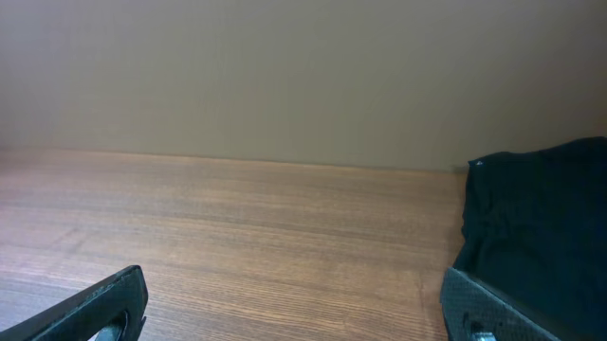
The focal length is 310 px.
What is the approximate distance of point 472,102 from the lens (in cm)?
53.4

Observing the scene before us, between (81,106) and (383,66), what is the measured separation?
0.659 metres

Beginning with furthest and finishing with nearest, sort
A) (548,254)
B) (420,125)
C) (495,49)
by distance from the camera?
(420,125) → (495,49) → (548,254)

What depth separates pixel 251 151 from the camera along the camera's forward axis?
66.0 centimetres

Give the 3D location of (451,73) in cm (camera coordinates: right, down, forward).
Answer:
(25.7, -16.3, 51.9)

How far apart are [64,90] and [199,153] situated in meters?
0.329

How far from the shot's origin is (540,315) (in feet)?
0.211

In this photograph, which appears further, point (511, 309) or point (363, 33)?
point (363, 33)

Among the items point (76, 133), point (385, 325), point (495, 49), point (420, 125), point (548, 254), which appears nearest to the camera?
point (385, 325)

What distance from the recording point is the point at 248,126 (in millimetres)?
634

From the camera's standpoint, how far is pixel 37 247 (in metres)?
0.412

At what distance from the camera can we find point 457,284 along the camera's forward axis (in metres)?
0.087

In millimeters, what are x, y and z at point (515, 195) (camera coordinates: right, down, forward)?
(307, 37, 436)

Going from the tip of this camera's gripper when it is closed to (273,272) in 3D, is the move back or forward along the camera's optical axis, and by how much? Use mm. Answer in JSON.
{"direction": "forward", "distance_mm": 268}

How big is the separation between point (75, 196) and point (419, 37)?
65.1 centimetres

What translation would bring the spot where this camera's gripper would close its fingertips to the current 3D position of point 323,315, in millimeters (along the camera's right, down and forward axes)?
(23, 112, 212)

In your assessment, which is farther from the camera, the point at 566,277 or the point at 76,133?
the point at 76,133

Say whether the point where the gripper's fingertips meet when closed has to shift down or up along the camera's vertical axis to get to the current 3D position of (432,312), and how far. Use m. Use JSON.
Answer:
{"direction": "down", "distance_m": 0.109}

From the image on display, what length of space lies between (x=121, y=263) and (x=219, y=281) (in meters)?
0.133

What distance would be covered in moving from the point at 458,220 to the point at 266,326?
31.9cm

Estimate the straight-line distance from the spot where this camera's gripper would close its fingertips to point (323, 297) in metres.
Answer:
0.255

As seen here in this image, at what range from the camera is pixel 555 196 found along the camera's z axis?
1.378ft

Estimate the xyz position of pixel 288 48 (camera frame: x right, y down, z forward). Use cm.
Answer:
(-2.1, -21.6, 54.9)

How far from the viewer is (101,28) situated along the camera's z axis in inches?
23.42

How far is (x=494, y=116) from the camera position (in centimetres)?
53.8

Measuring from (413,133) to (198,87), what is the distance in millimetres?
429

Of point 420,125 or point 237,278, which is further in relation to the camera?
point 420,125
